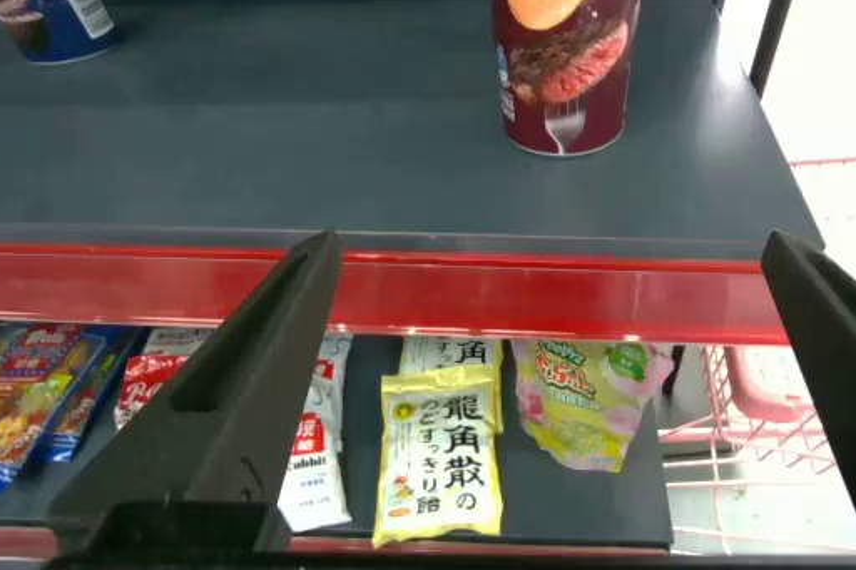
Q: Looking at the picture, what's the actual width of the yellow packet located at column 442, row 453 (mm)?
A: 117 mm
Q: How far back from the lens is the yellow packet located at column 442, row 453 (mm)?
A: 571 mm
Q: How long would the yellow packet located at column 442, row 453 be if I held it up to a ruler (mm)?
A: 176 mm
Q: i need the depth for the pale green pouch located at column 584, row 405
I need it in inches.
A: 20.1 in
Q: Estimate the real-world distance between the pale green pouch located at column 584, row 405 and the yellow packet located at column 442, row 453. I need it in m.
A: 0.165 m
